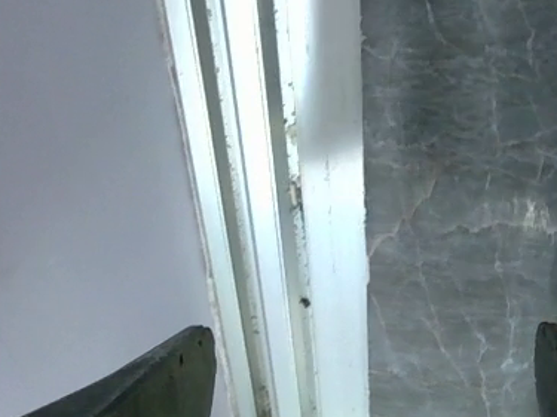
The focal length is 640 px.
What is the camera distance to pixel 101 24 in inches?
7.81

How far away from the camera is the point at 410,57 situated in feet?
0.452

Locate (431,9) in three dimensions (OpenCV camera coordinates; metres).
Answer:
(0.031, -0.041, 0.131)

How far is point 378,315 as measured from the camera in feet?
0.580

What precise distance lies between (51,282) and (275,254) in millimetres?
68

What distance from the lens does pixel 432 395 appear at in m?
0.182

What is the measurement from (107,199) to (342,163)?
7.9 cm

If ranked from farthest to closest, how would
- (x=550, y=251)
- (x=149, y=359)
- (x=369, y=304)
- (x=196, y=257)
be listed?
(x=196, y=257) > (x=369, y=304) > (x=550, y=251) > (x=149, y=359)

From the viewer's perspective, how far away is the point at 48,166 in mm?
188

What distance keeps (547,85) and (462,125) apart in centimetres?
2.0

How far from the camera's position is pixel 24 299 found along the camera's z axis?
0.610ft

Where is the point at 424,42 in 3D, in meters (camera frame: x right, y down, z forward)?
(0.031, -0.035, 0.135)

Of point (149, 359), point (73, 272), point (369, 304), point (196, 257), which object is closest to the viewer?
point (149, 359)

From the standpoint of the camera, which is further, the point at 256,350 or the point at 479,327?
the point at 256,350

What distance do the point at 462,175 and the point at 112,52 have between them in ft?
0.376

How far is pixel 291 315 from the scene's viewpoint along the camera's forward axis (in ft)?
0.736

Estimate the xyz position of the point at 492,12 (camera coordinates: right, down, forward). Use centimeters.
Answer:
(4.3, -3.9, 12.6)

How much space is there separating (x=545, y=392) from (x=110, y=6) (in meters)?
0.160

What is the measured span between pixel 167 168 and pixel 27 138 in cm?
6.1

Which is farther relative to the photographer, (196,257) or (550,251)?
(196,257)

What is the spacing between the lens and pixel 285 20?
172mm

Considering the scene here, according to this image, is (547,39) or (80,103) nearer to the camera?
(547,39)

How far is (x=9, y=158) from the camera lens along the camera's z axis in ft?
0.578
